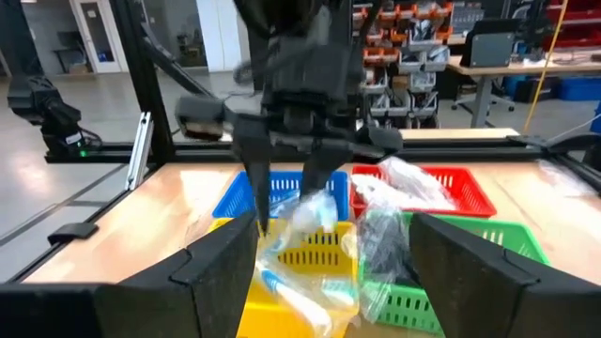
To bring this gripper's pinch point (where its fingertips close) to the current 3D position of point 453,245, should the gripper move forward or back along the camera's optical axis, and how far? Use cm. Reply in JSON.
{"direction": "back", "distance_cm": 3.1}

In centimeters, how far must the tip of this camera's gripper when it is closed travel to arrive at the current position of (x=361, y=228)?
17.8

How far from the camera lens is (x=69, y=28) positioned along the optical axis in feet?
14.37

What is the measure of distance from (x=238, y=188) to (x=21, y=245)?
2.06 metres

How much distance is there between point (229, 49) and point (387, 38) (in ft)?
11.40

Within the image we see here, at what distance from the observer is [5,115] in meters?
4.12

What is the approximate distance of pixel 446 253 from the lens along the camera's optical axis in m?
0.08

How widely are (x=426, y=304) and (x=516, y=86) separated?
3920mm

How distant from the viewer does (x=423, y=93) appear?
2.00 meters

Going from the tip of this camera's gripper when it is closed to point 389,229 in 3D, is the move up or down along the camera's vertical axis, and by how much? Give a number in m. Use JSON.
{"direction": "down", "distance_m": 0.036}

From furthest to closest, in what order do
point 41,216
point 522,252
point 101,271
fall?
point 41,216
point 101,271
point 522,252

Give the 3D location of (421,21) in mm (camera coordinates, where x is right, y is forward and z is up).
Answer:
(717, 1802, 902)

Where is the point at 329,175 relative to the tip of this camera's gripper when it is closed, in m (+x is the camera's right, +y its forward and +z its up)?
(0.011, 0.136, 0.015)

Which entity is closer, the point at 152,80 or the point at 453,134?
the point at 152,80

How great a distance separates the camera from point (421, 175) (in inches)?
14.11

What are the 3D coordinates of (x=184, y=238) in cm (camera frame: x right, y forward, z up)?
(-15.4, 39.5, -8.9)

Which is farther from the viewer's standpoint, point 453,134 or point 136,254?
point 453,134

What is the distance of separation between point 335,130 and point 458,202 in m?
0.23

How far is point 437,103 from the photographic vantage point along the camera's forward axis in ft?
6.61

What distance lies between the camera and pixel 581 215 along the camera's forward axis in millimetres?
383

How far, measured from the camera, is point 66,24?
4346 mm

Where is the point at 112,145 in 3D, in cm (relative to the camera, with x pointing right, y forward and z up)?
(-43.1, 68.0, 5.7)

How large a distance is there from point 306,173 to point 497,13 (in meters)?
4.36

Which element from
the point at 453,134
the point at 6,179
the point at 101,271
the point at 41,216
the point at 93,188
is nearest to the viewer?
the point at 101,271

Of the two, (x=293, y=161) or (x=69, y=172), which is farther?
(x=69, y=172)

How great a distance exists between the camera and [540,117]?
9.760ft

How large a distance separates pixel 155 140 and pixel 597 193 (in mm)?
736
